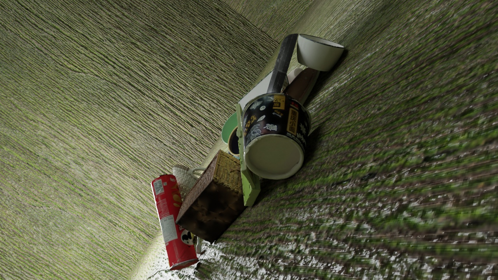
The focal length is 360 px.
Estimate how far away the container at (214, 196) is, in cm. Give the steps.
Edge pixels: (238, 160), (188, 230)
Real span parallel to the image plane ≈ 20.9 cm
Span in pixels = sqrt((238 - 188)^2 + (230 - 160)^2) = 86 px
Distance = focal length * real span / span in pixels = 360 * 20.9 / 86 = 87.5 cm
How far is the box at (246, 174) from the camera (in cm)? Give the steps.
Edge pixels: (239, 103), (250, 206)
Real span parallel to the image plane ≈ 22.2 cm
Span in pixels = sqrt((250 - 239)^2 + (206 - 103)^2) = 104 px
Distance = focal length * real span / span in pixels = 360 * 22.2 / 104 = 76.8 cm
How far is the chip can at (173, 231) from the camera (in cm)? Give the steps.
Edge pixels: (164, 174), (184, 267)
Real span parallel to the image plane ≈ 24.3 cm
Span in pixels = sqrt((184 - 164)^2 + (267 - 174)^2) = 95 px
Distance = focal length * real span / span in pixels = 360 * 24.3 / 95 = 92.1 cm
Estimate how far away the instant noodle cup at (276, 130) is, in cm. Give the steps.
Edge pixels: (276, 93), (276, 179)
Real span parallel to the image plane ≈ 15.9 cm
Span in pixels = 179 - 93 = 86 px
Distance = focal length * real span / span in pixels = 360 * 15.9 / 86 = 66.6 cm
